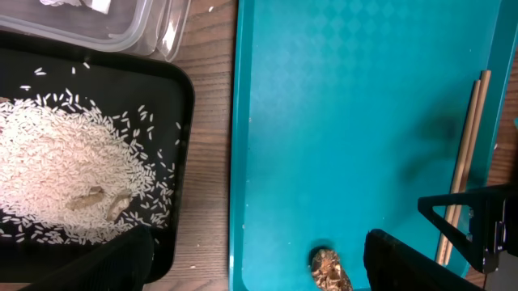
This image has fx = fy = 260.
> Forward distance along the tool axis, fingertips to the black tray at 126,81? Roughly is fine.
Around 6 in
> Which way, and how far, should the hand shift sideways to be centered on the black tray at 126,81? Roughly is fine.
5 in to the left
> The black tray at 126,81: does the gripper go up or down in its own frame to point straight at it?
Up
